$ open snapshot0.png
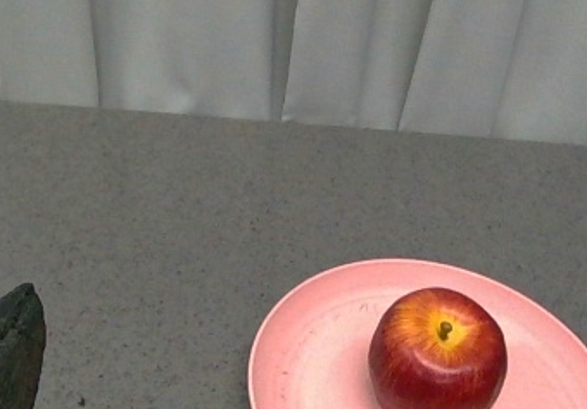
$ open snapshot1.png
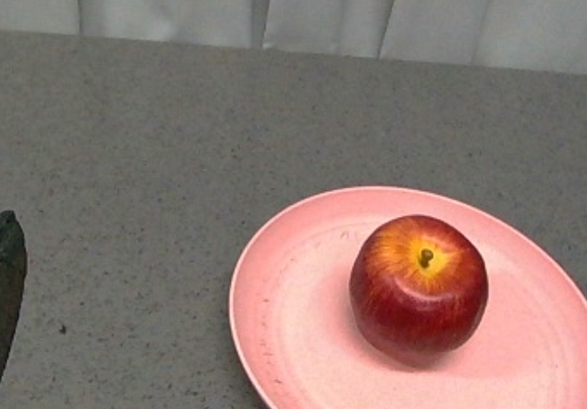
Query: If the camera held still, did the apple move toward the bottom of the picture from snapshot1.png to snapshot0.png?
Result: Yes.
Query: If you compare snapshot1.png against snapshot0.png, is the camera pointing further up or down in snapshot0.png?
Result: Up.
